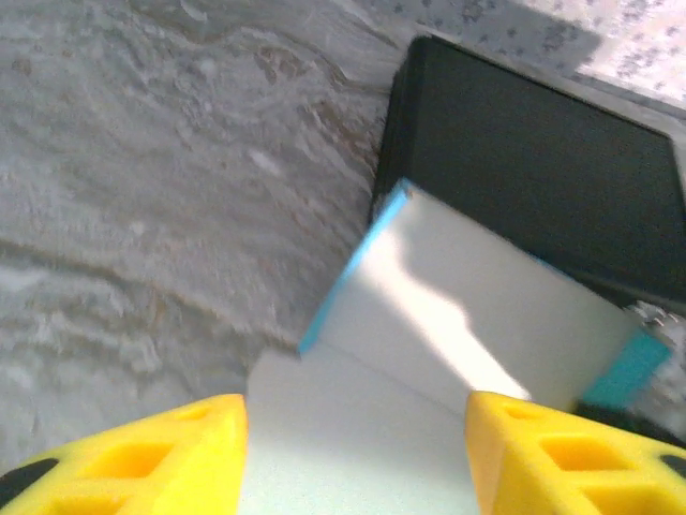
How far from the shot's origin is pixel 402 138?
329mm

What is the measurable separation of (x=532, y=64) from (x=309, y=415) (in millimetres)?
518

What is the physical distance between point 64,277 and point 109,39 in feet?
0.726

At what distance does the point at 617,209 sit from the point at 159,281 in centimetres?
38.0

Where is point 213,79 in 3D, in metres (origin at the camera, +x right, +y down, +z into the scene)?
(-0.121, -0.161, 0.377)

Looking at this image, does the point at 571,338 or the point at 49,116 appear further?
the point at 49,116

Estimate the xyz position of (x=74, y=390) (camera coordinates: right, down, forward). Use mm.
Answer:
(-168, 81, 255)

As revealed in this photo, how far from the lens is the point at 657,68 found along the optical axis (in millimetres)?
544

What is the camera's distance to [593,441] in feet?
0.225

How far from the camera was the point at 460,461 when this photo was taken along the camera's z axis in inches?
11.84

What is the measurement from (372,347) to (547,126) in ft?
0.848

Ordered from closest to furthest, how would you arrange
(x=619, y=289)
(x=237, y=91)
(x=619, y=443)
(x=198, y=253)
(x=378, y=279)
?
(x=619, y=443)
(x=378, y=279)
(x=198, y=253)
(x=619, y=289)
(x=237, y=91)

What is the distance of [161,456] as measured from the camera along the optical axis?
7.0cm

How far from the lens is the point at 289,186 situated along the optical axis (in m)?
0.356

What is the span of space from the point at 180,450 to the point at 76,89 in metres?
0.369

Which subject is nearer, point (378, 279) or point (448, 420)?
point (378, 279)

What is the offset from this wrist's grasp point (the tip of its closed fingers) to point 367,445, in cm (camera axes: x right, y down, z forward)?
(1.2, 9.4, 19.6)

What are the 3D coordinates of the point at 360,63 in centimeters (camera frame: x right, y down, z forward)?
(1.3, -20.4, 44.0)

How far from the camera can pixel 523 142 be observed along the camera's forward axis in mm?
363

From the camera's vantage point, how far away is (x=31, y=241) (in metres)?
0.281

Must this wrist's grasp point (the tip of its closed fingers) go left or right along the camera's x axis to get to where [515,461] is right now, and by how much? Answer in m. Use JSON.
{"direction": "right", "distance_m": 0.025}

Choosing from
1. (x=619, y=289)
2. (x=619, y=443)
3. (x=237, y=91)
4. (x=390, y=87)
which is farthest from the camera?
(x=390, y=87)

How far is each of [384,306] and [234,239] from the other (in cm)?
12.6

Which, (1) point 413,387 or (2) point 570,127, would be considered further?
(2) point 570,127

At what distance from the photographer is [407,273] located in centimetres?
28.4

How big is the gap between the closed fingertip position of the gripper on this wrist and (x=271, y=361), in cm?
21.3

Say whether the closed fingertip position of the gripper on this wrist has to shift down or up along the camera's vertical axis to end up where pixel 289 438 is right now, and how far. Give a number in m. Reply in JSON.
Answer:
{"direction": "down", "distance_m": 0.084}
